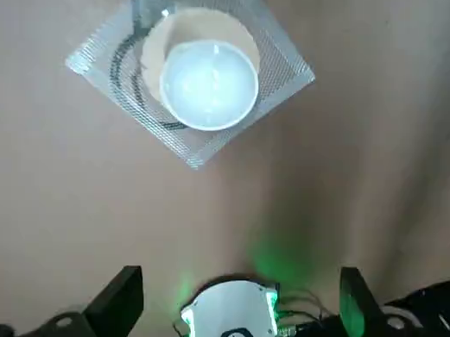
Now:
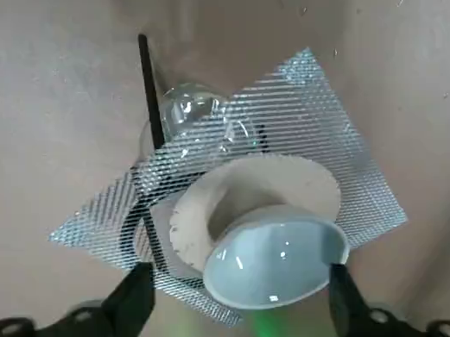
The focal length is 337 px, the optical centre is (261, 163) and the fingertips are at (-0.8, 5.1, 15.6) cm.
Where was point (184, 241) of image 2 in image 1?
[152, 79]
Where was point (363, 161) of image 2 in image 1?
[261, 11]
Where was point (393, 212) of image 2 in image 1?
[301, 68]
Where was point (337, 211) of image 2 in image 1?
[257, 63]
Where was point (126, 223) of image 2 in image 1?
[113, 60]
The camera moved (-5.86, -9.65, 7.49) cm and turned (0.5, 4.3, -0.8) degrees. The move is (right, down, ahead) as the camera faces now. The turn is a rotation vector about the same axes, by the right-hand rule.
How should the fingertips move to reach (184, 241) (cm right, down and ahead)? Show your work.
Match in image 1: (152, 79)
Lens distortion: small
Without the rotation = (152, 79) rotated by (-0.5, -4.3, 0.8) degrees = (125, 78)
Disparity in y = 78 - 241 = -163 px
Pixels from centre = 78 - 163 = -85 px
Depth = (focal length * move down - pixels from centre * move ahead) / disparity = (337 * (-9.65) - (-85) * 7.49) / (-163) = (-3252.05 - (-636.65)) / (-163) = -2615.4 / (-163) = 16.0 cm
Right of the camera = (x - centre x) * depth / focal length = (184 - 261) * 16.0 / 337 = -3.7 cm
Down from the camera = (y - centre y) * depth / focal length = (241 - 163) * 16.0 / 337 = 3.7 cm
From the fingertips = (right, down, depth) - fingertips = (-3.7, 3.7, 16.0) - (-0.8, 5.1, 15.6) = (-2.9, -1.4, 0.4) cm
Between the fingers? maybe
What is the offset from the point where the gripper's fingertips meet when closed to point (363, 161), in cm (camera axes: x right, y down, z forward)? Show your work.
Match in image 1: (261, 11)
Lens distortion: small
Without the rotation = (261, 11) rotated by (-0.5, -4.3, 0.8) degrees = (238, 14)
Disparity in y = 14 - 161 = -147 px
Pixels from centre = 14 - 163 = -149 px
Depth = (focal length * move down - pixels from centre * move ahead) / disparity = (337 * (-9.65) - (-149) * 7.49) / (-147) = (-3252.05 - (-1116.01)) / (-147) = -2136.04 / (-147) = 14.5 cm
Right of the camera = (x - centre x) * depth / focal length = (363 - 261) * 14.5 / 337 = 4.4 cm
Down from the camera = (y - centre y) * depth / focal length = (161 - 163) * 14.5 / 337 = -0.1 cm
From the fingertips = (right, down, depth) - fingertips = (4.4, -0.1, 14.5) - (-0.8, 5.1, 15.6) = (5.2, -5.2, -1.1) cm
Between the fingers? no
